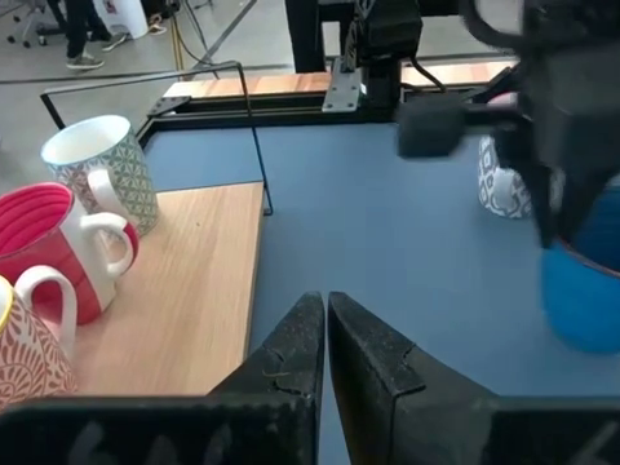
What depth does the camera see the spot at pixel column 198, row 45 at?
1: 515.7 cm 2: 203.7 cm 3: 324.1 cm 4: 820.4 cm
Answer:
3
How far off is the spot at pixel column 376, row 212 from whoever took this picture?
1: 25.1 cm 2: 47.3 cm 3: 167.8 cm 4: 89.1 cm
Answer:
2
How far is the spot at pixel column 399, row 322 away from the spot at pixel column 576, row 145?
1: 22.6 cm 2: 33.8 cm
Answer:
1
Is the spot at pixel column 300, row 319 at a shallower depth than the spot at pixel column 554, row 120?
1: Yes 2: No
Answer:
1
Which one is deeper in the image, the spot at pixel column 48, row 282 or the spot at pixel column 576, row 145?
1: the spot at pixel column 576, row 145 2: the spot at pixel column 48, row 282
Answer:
2
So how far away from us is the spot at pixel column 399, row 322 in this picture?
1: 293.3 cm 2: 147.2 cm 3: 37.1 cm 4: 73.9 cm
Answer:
3
